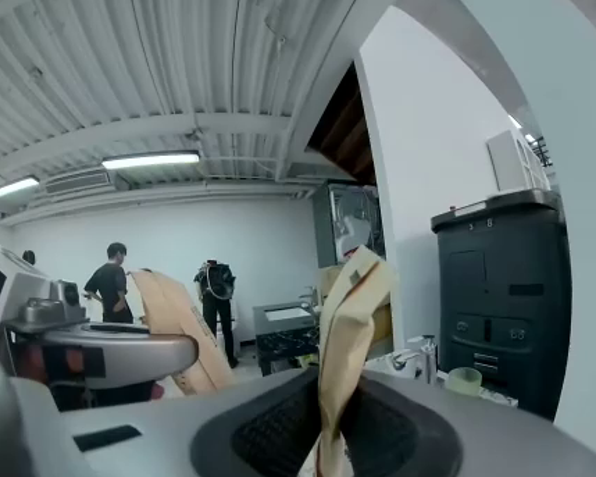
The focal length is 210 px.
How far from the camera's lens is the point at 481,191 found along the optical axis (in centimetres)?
128.1

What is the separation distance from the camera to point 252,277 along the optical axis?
350.5 centimetres

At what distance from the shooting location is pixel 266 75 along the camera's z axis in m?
1.774

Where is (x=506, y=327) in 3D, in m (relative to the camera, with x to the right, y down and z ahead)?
(0.714, 0.295, 0.469)

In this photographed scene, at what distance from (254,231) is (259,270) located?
26.63 inches

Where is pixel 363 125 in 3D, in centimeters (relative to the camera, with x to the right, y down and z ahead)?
(65.5, -121.1, 204.3)

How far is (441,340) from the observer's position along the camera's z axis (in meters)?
0.771

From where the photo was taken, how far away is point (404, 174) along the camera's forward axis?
107.3 centimetres

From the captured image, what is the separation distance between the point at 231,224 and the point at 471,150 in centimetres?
345.5

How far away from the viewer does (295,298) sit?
3531 millimetres

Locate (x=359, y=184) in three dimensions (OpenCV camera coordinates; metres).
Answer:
(0.605, -0.559, 2.044)

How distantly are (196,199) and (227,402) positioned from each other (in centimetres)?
392.6

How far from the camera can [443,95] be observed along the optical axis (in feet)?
4.644

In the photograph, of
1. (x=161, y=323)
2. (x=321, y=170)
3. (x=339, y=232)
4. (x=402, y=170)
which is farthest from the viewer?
(x=321, y=170)

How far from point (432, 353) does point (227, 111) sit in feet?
8.976

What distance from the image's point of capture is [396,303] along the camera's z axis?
3.173 ft

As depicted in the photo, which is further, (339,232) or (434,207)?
(339,232)

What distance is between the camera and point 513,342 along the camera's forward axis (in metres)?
0.433

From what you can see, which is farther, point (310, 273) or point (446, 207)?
point (310, 273)

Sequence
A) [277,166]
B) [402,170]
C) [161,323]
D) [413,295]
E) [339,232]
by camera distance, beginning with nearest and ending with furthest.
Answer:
[161,323] → [413,295] → [402,170] → [339,232] → [277,166]

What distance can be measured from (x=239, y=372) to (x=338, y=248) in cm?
193.1

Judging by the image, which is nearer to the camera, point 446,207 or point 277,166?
point 446,207

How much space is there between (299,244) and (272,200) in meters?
0.920
